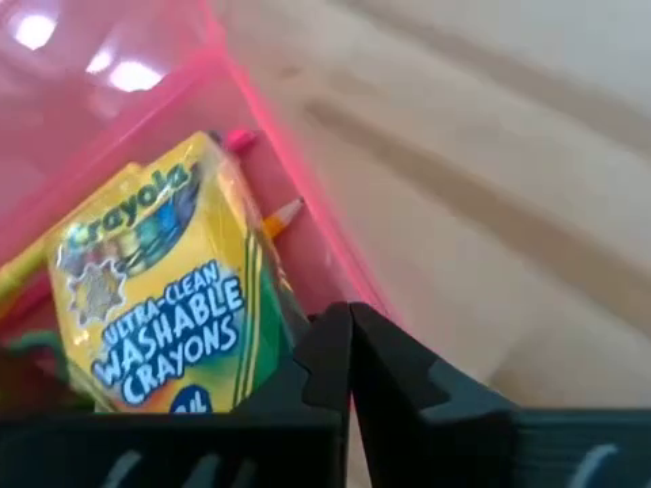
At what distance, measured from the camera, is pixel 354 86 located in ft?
0.540

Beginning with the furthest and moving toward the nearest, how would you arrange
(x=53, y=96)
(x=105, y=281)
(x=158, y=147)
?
(x=53, y=96), (x=158, y=147), (x=105, y=281)

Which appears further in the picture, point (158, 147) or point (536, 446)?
point (158, 147)

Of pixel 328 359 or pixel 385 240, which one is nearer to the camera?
pixel 328 359

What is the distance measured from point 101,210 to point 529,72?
15.7 cm

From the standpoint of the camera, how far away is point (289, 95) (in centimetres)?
17.3

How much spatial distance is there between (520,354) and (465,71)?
0.313 feet

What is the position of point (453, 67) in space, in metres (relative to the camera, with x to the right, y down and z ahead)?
(0.045, -0.062, 0.154)

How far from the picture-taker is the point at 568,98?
0.458ft

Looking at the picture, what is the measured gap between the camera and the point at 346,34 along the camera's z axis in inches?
6.68

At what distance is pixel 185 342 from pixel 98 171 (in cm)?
11.1

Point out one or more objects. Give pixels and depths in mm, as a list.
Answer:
- yellow-green crayon box [162,290]: 141 mm

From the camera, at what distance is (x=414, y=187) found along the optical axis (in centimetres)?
15.1

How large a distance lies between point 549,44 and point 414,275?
88 millimetres

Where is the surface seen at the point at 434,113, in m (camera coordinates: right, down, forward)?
(0.038, -0.046, 0.153)

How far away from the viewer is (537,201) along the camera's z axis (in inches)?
5.40

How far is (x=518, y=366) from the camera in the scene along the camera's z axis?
13.1 centimetres

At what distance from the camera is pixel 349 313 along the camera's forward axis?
9.6 centimetres
